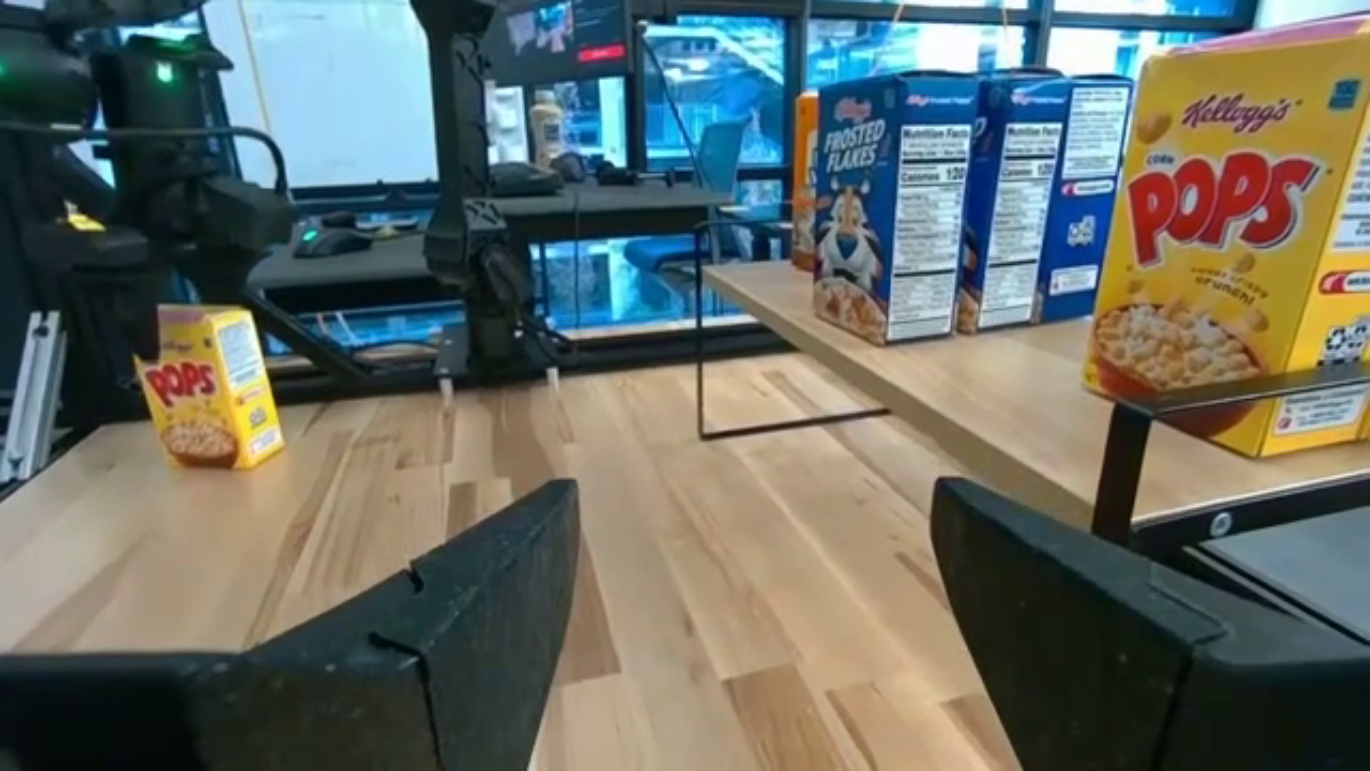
**Question:** Does the right half of the photo contain less or more of the yellow cereal box located at (206,388) than the left half?
(A) less
(B) more
**Answer:** (A) less

**Question:** Laying a cloth over one half of the frame, right or left, which half leaves the blue box located at (1024,97) covered?
(A) right
(B) left
**Answer:** (A) right

